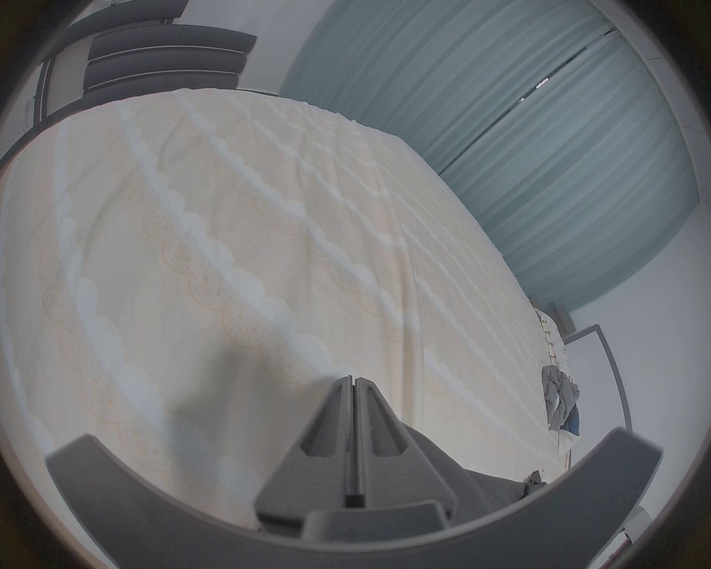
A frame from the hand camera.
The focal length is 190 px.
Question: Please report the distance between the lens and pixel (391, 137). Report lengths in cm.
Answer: 75.2

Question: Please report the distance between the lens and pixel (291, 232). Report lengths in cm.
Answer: 14.2

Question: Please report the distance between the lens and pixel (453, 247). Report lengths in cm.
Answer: 36.9

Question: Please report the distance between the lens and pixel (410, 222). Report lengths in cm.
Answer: 28.8

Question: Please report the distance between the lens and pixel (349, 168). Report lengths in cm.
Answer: 26.4

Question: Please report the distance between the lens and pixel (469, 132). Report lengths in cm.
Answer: 94.7

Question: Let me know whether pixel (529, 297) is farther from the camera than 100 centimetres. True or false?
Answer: True

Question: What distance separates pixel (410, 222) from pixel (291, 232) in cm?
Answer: 20.8

